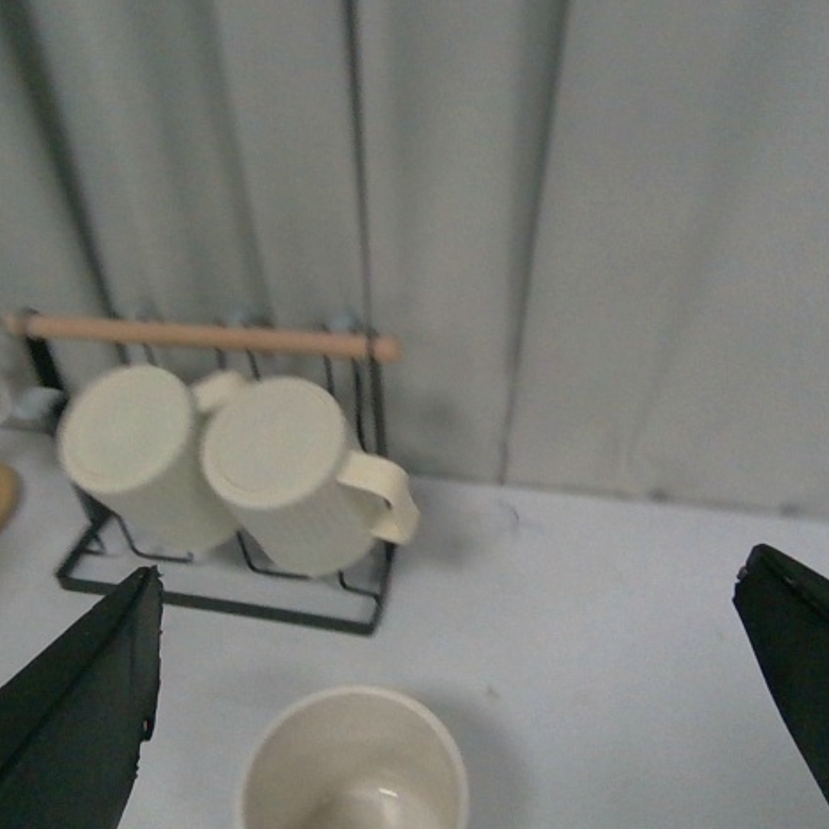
Give the along-axis distance from the fingertip plane to the cup located at (356, 757). Measure in cm.
14.6 centimetres
Where do I need to move, side to side and up and down, to be pointing at the cup located at (356, 757)? Measure in cm.
1.2 centimetres to the left; 26.2 centimetres down
